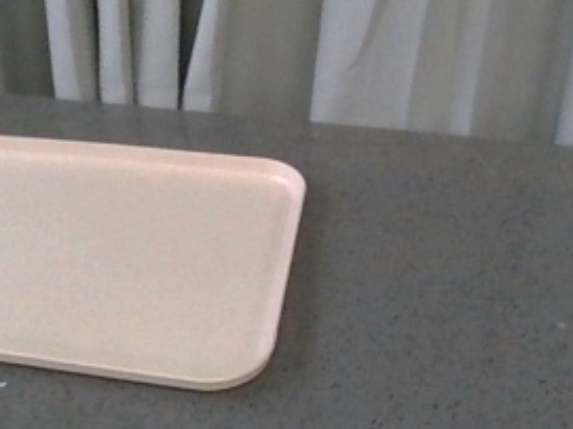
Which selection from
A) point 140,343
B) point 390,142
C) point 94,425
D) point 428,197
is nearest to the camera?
point 94,425

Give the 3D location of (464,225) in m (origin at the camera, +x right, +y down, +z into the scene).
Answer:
(0.116, 0.007, 0.563)

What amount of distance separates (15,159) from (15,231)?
9.5 cm

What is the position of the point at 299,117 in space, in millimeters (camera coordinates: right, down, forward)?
(9, -80, 697)

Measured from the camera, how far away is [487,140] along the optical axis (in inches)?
26.30

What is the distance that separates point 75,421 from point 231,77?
0.349m

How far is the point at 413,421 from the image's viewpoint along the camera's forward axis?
1.359 ft

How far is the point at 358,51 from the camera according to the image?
0.631 m

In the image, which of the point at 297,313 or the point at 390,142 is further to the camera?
the point at 390,142

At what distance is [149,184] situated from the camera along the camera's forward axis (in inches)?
23.31

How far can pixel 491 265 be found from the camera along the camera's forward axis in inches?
20.76

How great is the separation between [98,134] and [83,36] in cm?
8.2

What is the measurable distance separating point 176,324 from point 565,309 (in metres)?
0.221

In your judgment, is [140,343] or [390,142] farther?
[390,142]

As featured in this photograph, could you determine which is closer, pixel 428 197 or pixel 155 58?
pixel 428 197

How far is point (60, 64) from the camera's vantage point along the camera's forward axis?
26.71 inches

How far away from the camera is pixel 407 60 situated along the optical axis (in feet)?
2.084

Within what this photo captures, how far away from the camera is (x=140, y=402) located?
1.363 feet

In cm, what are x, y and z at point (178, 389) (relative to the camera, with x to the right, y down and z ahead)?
(-5.5, 8.9, 42.6)

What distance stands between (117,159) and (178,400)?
246 millimetres

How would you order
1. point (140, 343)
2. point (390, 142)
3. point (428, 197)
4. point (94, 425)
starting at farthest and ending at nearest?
point (390, 142) → point (428, 197) → point (140, 343) → point (94, 425)

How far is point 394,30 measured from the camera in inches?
24.48

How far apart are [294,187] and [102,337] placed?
190 millimetres
